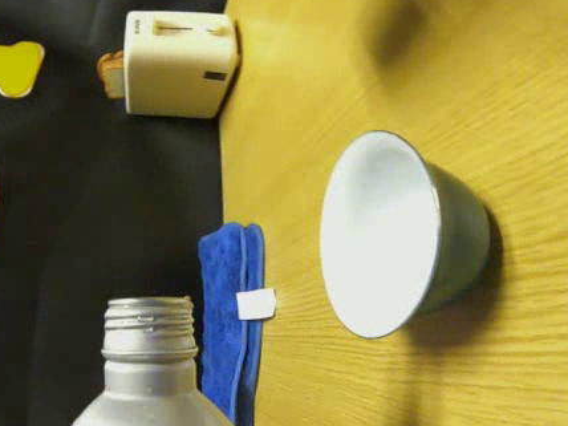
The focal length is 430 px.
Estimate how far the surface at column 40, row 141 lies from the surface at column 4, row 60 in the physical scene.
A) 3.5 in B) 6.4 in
B)

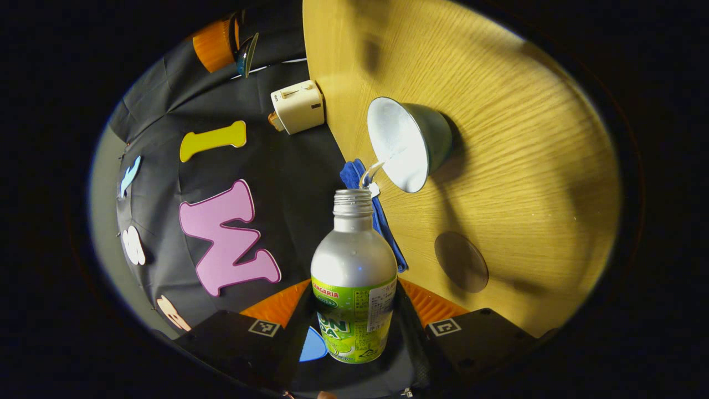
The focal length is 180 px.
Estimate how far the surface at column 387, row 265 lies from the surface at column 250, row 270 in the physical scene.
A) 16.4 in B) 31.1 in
A)

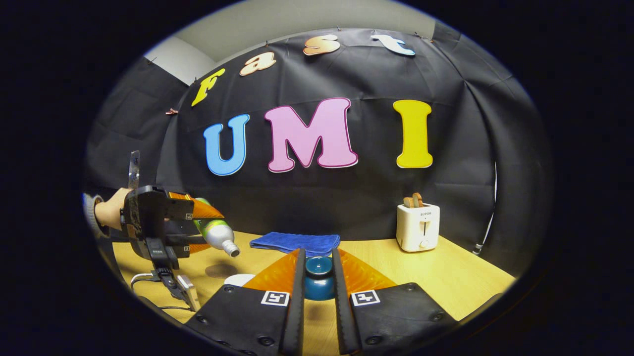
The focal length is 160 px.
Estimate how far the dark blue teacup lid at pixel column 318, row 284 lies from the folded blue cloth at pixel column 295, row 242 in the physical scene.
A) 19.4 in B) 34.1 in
A)

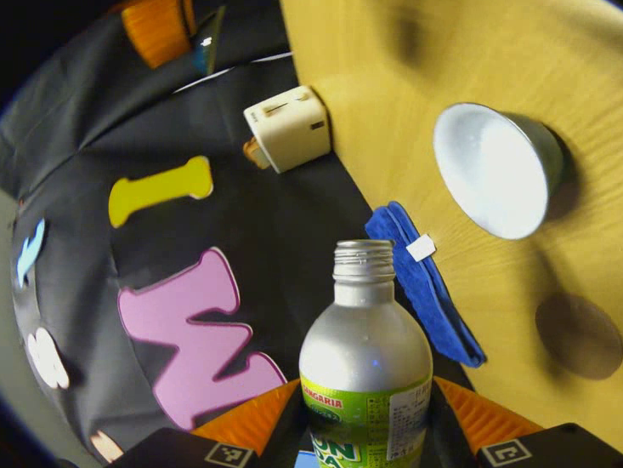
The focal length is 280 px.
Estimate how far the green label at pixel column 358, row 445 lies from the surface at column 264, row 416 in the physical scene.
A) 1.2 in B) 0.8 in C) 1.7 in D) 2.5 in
C)

